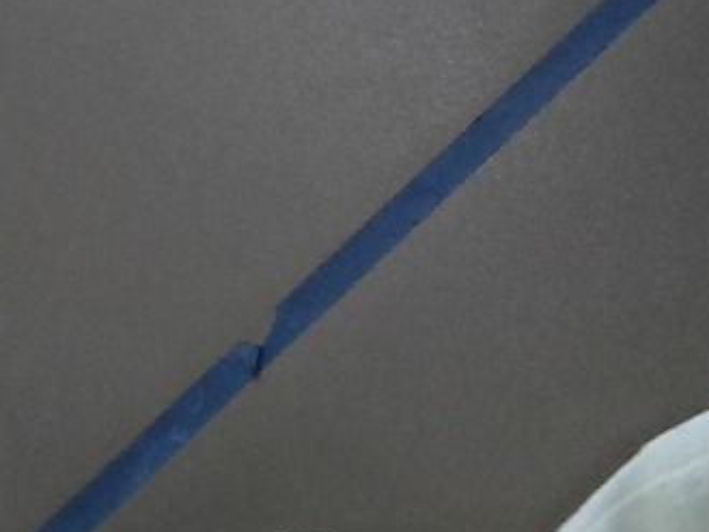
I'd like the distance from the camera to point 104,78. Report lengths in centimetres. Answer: 28.5 cm.
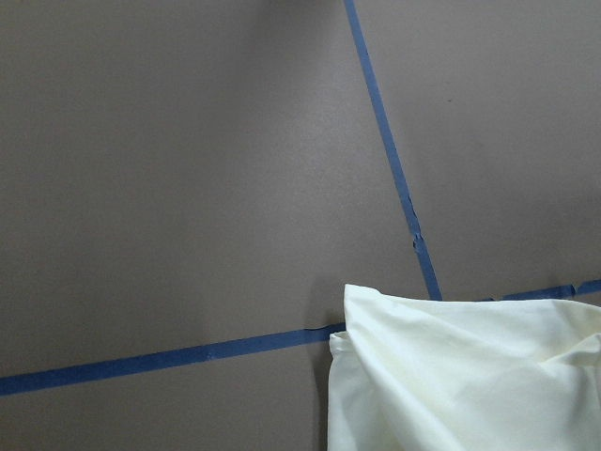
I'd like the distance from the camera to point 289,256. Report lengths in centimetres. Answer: 30.6 cm.
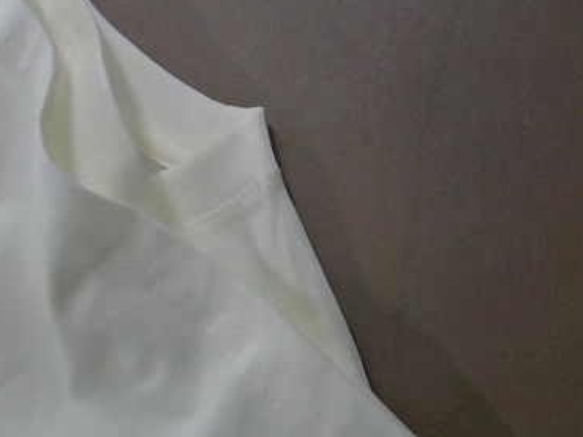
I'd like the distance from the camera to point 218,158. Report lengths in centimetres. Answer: 23.4 cm.
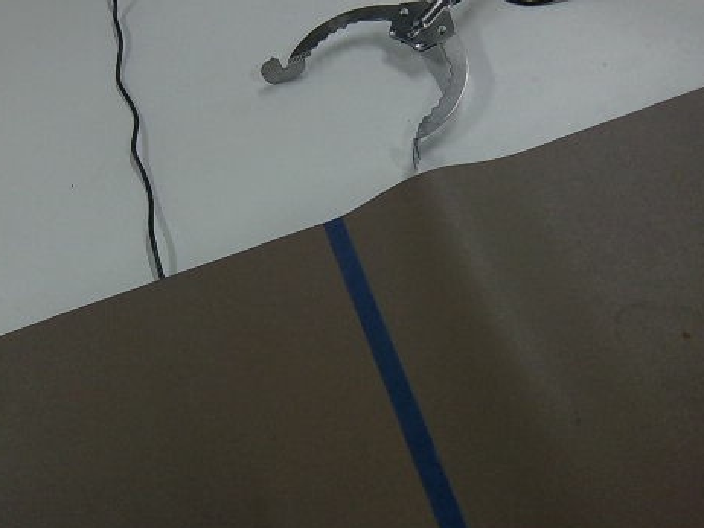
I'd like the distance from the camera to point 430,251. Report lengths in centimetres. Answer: 33.8 cm.
